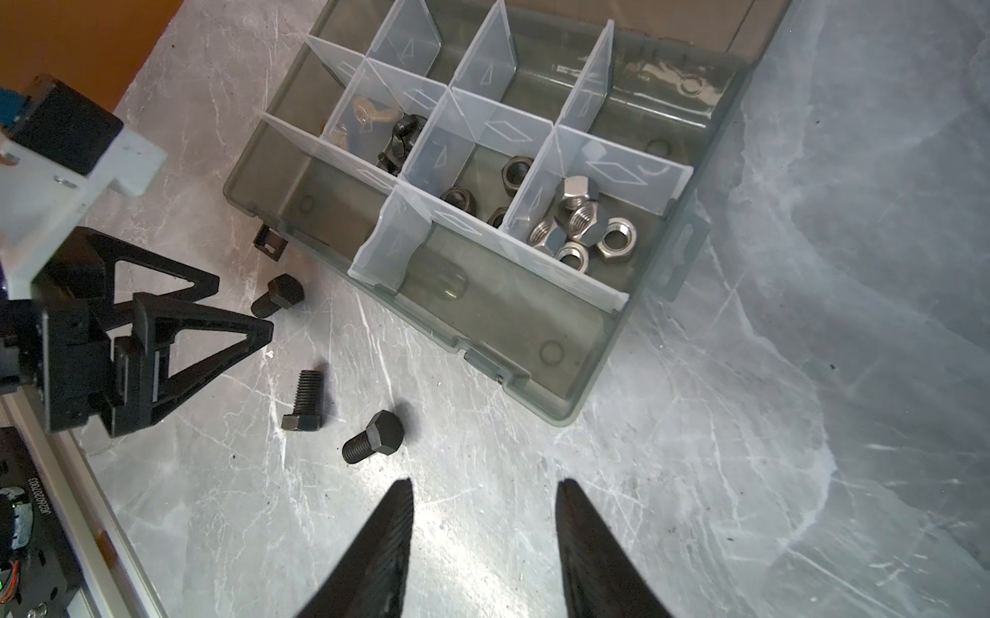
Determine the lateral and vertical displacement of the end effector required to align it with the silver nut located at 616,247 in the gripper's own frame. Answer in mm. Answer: right by 86 and up by 16
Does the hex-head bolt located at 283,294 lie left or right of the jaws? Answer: left
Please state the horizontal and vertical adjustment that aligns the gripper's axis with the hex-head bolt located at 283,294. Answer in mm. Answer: left by 153 and down by 32
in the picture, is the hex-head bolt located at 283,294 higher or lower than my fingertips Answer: Higher.
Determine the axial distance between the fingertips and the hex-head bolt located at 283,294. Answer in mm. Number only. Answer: 184
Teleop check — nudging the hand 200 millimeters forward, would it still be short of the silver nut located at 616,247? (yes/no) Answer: No.
